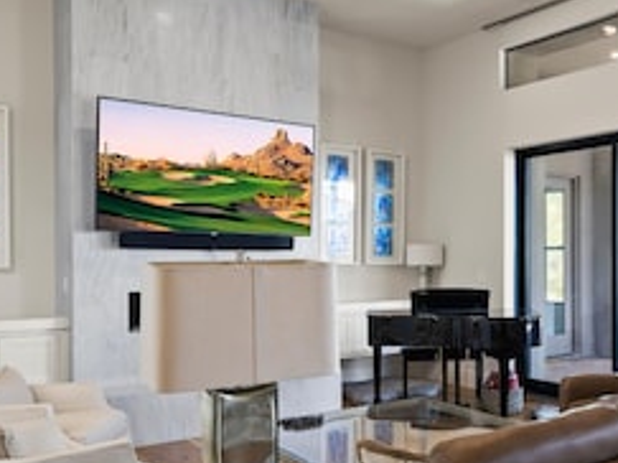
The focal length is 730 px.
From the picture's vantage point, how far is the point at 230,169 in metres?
6.10

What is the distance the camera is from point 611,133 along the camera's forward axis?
5531 mm

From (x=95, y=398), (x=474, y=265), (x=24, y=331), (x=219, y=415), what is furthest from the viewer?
(x=474, y=265)

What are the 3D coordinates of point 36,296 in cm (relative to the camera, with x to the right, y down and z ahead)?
(-191, 50, 605)

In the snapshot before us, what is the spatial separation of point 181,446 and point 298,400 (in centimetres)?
111

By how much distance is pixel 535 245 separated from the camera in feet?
21.5

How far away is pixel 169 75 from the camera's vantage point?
595cm

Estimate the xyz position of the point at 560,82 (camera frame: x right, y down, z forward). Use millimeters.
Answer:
(2126, -1266, 5945)

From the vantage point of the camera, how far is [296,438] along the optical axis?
3.72m

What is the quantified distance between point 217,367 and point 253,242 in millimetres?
4709

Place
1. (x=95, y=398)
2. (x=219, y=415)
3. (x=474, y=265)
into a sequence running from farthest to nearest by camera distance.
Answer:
(x=474, y=265) > (x=95, y=398) > (x=219, y=415)

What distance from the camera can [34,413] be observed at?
10.9 feet

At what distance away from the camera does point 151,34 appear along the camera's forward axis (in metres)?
5.90

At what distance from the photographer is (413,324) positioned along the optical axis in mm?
5785

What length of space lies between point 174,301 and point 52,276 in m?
4.82

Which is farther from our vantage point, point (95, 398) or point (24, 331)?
point (24, 331)

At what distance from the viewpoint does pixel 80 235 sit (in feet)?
18.7

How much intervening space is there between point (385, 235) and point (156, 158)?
8.25 feet

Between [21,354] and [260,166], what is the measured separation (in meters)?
2.15

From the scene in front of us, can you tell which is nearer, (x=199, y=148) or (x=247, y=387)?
(x=247, y=387)

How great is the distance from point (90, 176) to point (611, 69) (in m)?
3.95

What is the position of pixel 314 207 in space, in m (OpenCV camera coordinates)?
(0.09, -0.20, 6.63)

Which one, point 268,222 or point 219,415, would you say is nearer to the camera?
point 219,415
